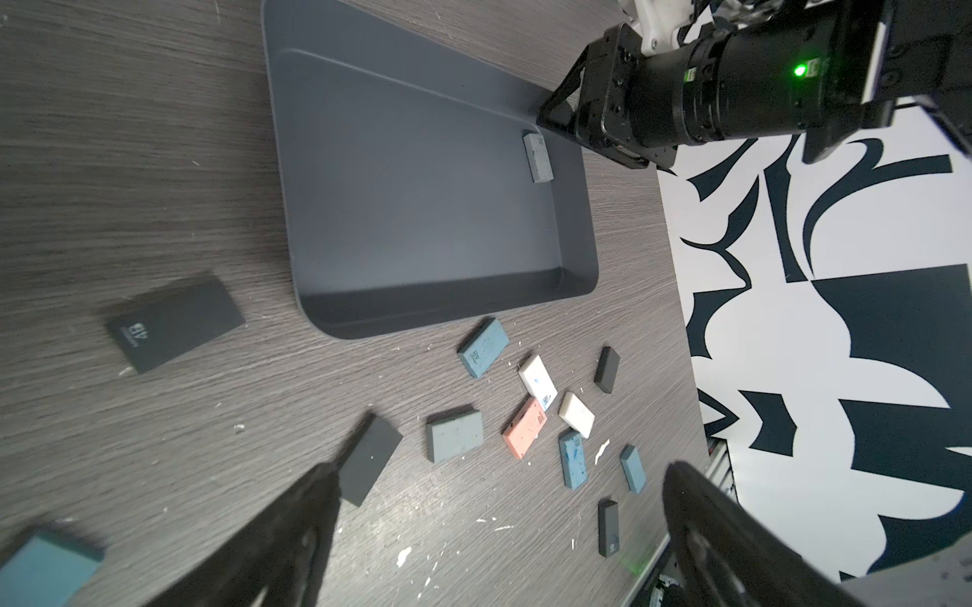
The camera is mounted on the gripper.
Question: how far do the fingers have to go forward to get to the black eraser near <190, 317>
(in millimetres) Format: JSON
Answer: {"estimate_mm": 84}

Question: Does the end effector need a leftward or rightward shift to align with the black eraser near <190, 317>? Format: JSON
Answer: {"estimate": "left"}

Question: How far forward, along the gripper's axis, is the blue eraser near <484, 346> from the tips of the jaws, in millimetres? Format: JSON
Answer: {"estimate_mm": 170}

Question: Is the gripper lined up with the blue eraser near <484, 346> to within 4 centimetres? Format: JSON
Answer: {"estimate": false}

